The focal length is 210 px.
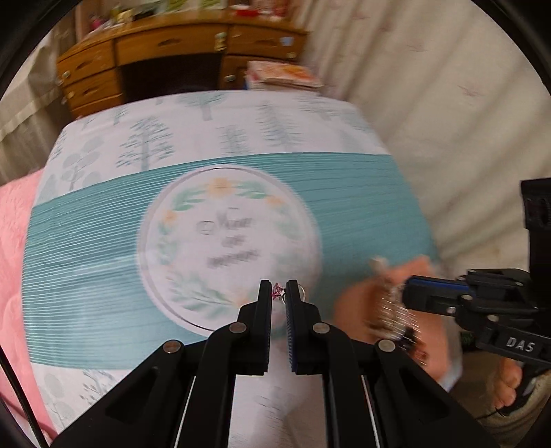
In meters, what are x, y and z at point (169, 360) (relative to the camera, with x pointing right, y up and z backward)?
(-0.037, -0.045, -0.059)

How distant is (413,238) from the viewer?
0.290 metres

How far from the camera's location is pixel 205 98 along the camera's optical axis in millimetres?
310

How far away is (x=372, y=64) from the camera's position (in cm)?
41.5

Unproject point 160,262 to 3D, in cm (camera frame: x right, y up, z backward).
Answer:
(-11.6, -2.9, -19.3)

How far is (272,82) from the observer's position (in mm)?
599

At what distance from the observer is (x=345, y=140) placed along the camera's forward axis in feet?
1.131

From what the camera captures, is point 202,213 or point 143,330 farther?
point 202,213

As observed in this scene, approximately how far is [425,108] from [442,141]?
0.262 ft

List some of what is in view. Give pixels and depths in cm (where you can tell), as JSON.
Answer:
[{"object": "small earring", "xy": [277, 293]}, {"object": "printed cloth", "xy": [103, 262], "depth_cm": 17.4}]

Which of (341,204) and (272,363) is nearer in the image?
(272,363)

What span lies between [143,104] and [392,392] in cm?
45.4

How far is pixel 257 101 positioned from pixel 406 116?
0.346 meters

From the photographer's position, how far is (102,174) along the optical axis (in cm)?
21.0

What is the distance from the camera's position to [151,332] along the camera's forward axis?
163 millimetres

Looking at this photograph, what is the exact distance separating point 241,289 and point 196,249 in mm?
62

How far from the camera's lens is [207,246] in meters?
0.212

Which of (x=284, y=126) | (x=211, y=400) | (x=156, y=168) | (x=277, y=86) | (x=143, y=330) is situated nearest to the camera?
(x=211, y=400)
